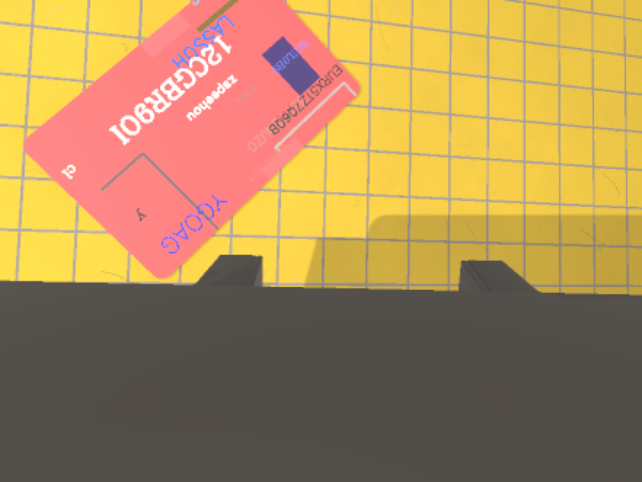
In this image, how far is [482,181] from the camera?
17.9 centimetres

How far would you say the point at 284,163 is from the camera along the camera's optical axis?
0.532ft

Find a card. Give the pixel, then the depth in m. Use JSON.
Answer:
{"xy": [194, 120], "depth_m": 0.156}

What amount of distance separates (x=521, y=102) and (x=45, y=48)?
0.151 meters

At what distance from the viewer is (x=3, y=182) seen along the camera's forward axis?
145mm

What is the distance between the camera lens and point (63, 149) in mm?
147

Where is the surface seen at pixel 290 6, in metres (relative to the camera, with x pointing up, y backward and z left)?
(0.074, -0.163, 0.010)

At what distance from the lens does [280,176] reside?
0.534 ft

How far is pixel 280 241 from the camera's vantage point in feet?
0.534

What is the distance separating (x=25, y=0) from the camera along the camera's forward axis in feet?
0.478

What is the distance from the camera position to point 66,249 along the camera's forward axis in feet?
0.488

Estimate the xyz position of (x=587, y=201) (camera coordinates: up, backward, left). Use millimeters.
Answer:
(14, -189, -95)
